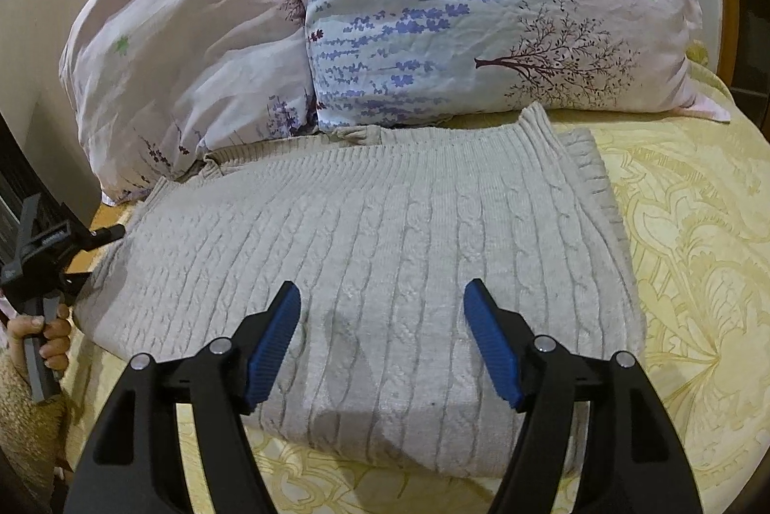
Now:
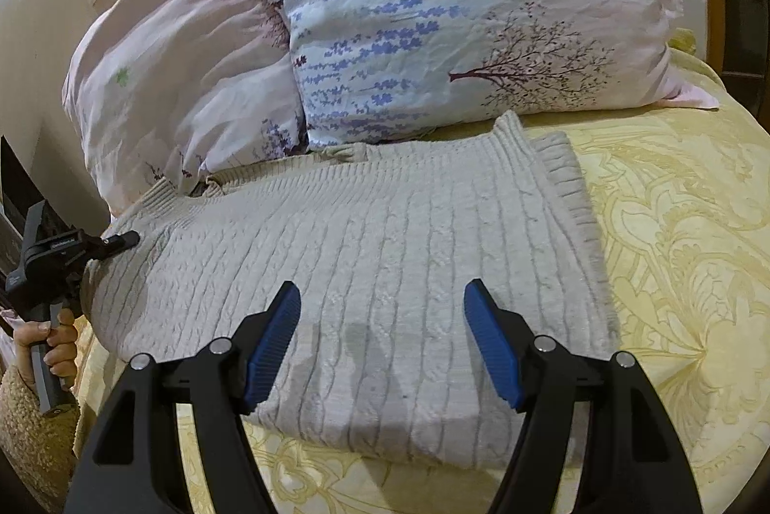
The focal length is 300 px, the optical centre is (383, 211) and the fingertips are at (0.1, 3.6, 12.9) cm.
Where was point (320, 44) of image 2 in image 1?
[339, 18]
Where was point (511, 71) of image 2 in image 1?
[539, 63]
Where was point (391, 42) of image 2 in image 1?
[417, 22]
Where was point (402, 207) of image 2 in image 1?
[425, 195]
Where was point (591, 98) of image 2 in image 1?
[612, 99]
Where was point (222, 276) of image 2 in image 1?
[217, 262]
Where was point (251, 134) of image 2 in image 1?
[256, 110]
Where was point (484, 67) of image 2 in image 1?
[512, 56]
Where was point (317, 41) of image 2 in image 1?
[336, 15]
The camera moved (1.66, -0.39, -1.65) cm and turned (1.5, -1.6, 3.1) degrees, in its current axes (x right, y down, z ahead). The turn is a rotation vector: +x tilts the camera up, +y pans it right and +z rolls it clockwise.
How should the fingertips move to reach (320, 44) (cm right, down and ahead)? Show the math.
Same point in image 1: (339, 18)
Lens distortion: large, but it has little effect on this depth
Without the rotation = (339, 18) rotated by (-1.5, 1.6, -3.1) degrees = (338, 32)
Parallax in x = 338 - 320 = 18 px
Pixels from centre = 338 - 383 = -45 px
Depth = (focal length * move right - pixels from centre * move ahead) / parallax = (300 * 1.66 - (-45) * (-1.65)) / 18 = (498 - 74.25) / 18 = 423.75 / 18 = 23.5 cm
Right of the camera ≈ -5.7 cm
Down from the camera ≈ -15.0 cm
Offset = (right, down, depth) - fingertips = (-5.7, -15.0, 23.5) - (0.1, 3.6, 12.9) = (-5.8, -18.6, 10.6) cm
Is that point where the fingertips would close? no
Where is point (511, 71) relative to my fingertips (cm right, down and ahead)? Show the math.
Same point in image 1: (539, 63)
Lens distortion: too large to triangulate
Depth by eye ≈ 19.9 cm
Right of the camera ≈ 10.0 cm
Down from the camera ≈ -10.9 cm
Offset = (right, down, depth) - fingertips = (10.0, -10.9, 19.9) - (0.1, 3.6, 12.9) = (9.9, -14.5, 7.0) cm
Is that point where the fingertips would close? no
